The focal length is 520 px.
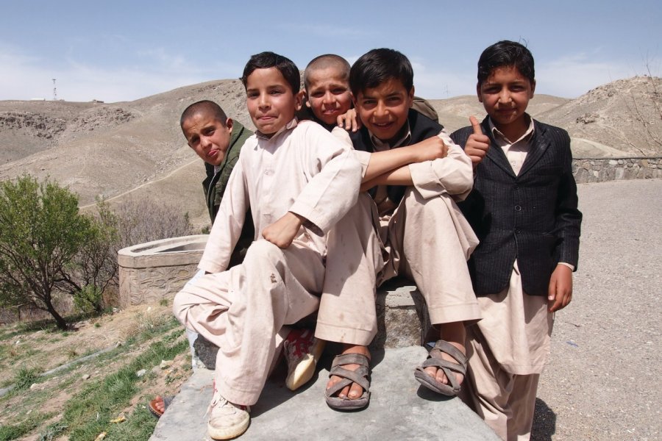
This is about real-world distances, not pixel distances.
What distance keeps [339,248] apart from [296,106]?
79 centimetres

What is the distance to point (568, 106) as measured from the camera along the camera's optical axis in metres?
34.2

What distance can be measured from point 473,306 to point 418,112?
3.54 feet

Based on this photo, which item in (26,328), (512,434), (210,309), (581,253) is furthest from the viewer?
(26,328)

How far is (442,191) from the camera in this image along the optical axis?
82.7 inches

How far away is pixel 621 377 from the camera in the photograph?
4.11m

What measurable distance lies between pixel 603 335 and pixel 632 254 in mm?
3485

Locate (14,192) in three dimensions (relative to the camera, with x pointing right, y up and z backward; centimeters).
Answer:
(-791, 71, -1288)

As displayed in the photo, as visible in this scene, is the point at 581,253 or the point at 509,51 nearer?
the point at 509,51

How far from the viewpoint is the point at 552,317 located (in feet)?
8.20

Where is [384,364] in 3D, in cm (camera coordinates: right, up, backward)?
(24, -65, -233)

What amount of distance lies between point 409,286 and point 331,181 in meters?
0.86

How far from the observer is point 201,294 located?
2.21m

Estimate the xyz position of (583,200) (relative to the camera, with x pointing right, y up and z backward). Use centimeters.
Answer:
(656, 52, -1338)

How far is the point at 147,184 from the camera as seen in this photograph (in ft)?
96.1

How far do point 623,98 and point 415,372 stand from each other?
102ft

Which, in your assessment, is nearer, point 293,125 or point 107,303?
point 293,125

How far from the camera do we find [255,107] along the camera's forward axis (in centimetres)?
236

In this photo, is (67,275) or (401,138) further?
(67,275)

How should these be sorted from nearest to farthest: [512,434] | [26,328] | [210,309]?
[210,309] < [512,434] < [26,328]

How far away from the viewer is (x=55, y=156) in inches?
1539

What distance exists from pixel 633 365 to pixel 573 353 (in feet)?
1.61

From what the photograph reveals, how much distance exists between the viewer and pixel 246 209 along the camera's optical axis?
8.16ft
